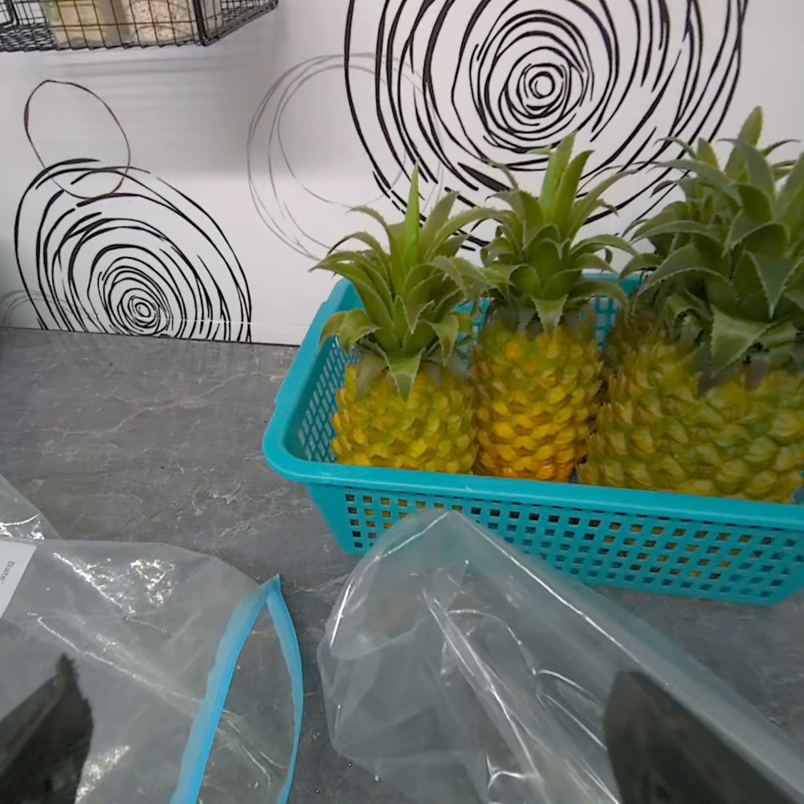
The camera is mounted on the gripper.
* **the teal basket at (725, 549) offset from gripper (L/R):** Right: 0.203 meters.
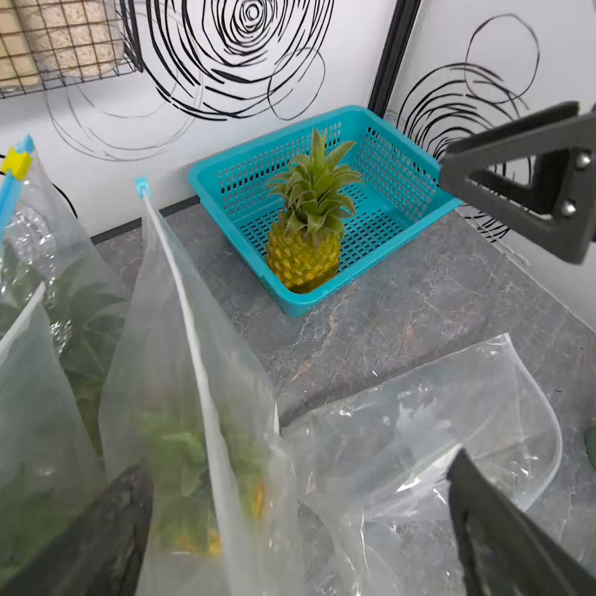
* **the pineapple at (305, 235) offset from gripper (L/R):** Right: 0.011 meters.
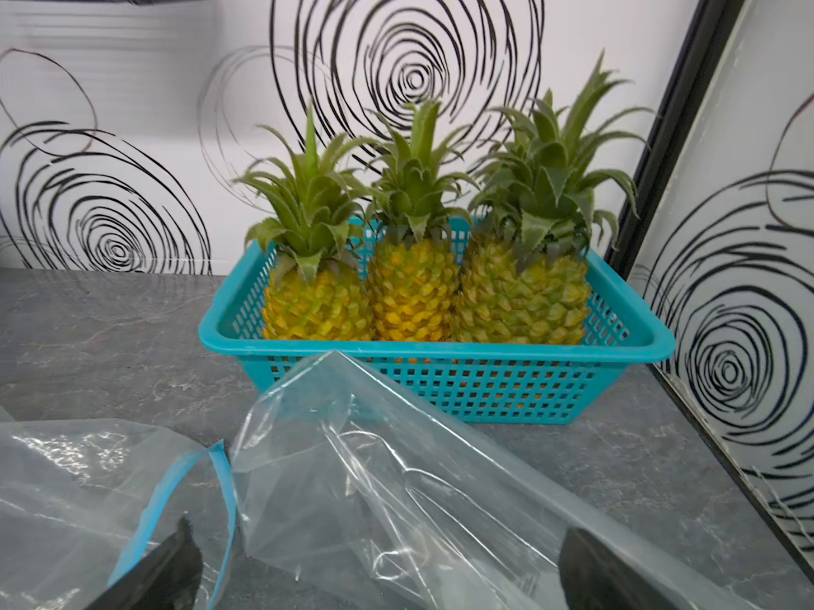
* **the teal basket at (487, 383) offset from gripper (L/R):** Right: 0.082 meters.
